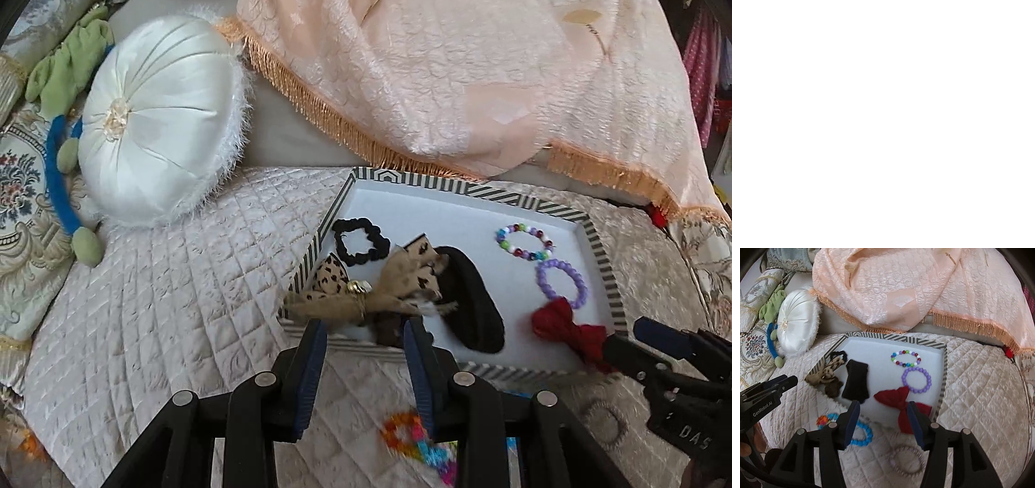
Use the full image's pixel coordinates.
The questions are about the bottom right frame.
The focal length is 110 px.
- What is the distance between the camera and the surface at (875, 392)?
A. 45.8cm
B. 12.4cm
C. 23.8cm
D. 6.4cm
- C.
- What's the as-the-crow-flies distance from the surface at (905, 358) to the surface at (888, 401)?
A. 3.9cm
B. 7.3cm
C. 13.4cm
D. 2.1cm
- C.
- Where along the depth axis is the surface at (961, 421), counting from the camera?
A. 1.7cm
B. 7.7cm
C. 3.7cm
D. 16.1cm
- D.
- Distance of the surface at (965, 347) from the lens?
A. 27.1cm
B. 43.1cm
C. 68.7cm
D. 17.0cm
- A.
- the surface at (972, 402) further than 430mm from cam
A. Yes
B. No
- B.
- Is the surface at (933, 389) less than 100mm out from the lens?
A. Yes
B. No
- B.
